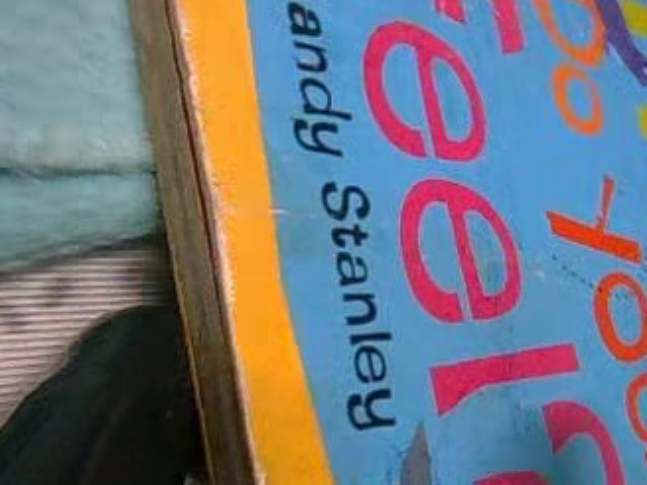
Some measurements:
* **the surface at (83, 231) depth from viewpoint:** 96 millimeters
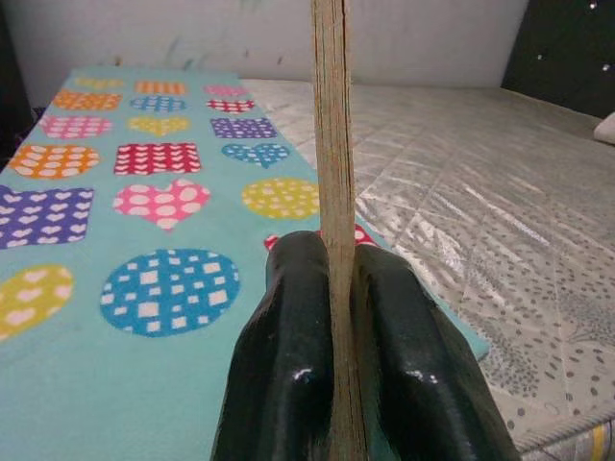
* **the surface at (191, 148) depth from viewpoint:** 714 millimeters
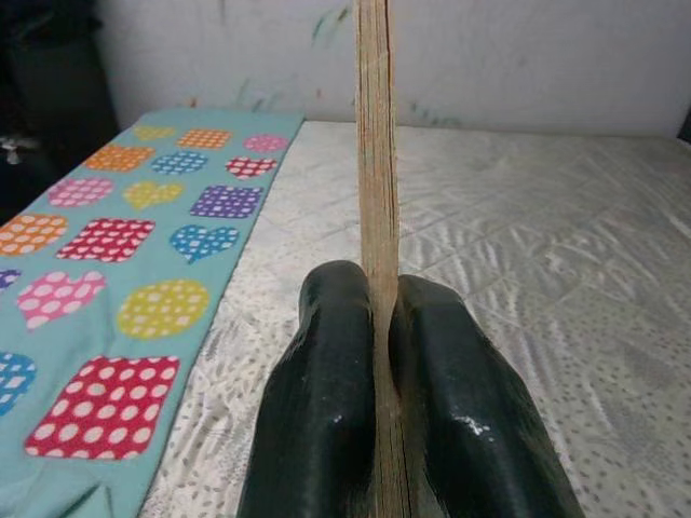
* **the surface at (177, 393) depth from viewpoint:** 540 millimeters
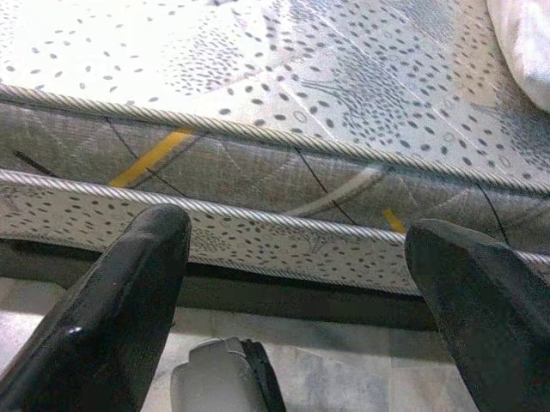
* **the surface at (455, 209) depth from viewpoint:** 280 millimeters
